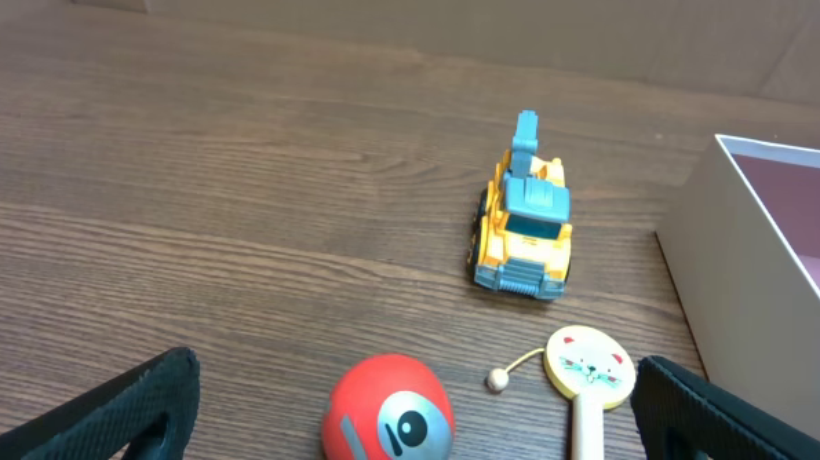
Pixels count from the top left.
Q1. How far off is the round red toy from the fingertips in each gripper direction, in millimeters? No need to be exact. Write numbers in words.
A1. Twelve millimetres to the left; seventy-eight millimetres down; fifty-one millimetres forward

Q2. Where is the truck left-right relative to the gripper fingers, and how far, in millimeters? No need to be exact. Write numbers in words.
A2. Sixty-one millimetres to the right

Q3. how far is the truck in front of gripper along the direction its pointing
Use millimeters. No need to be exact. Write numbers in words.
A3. One hundred sixty-three millimetres

